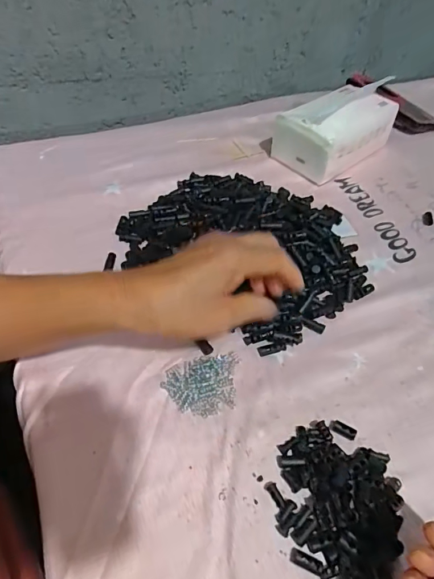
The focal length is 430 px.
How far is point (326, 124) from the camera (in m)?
0.536
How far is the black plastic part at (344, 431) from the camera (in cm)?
34.3
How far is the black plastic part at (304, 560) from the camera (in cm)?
28.2
